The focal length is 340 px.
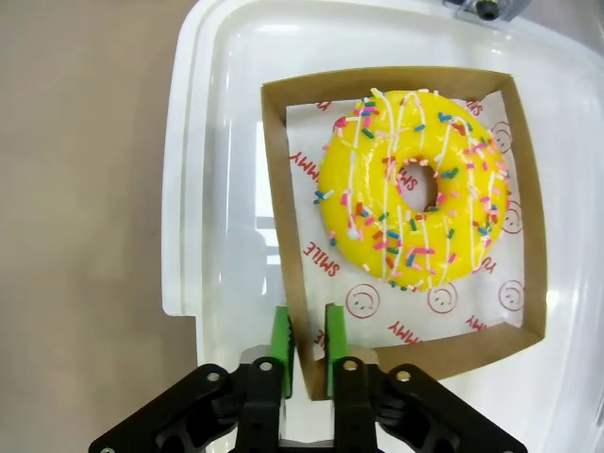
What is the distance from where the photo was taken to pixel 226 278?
0.541 feet

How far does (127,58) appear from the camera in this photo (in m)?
0.171

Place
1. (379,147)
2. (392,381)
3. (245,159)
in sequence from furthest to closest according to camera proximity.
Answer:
(245,159) > (379,147) > (392,381)

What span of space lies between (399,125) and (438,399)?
4.24 inches

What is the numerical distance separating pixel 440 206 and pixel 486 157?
33 millimetres

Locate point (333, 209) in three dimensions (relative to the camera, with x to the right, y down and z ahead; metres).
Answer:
(0.013, -0.011, 0.144)

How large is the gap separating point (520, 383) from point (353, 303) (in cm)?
13.2

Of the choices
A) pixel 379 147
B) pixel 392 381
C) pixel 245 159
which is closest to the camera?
pixel 392 381

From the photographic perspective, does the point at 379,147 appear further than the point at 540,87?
No

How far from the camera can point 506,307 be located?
0.556 feet

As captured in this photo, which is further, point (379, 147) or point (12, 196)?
point (12, 196)

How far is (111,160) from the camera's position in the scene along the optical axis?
0.570 ft

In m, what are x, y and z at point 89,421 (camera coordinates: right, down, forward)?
(-0.149, 0.130, 0.179)

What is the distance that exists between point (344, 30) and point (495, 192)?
0.372ft

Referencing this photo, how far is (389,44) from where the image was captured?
0.527 feet

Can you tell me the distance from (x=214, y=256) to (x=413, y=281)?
94 millimetres

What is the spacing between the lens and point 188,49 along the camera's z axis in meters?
0.145

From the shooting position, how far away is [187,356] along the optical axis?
0.586 feet

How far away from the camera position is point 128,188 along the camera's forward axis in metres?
0.174

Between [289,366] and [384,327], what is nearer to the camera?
[289,366]

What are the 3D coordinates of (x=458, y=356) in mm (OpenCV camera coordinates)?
(77, 61, 151)

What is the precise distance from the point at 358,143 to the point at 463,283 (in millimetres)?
95

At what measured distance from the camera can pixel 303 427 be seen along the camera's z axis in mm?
159
